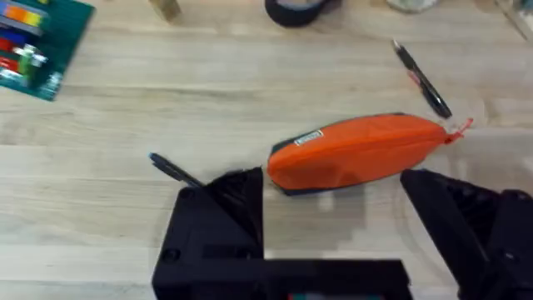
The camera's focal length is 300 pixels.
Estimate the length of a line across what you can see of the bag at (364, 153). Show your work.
Physical span: about 8.7 cm
Endpoints: (356, 118), (371, 181)
Span in the image = sqrt((371 - 356)^2 + (181 - 118)^2) = 65 px
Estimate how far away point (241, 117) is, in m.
0.447
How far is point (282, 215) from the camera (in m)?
0.427
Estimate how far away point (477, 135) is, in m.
0.449
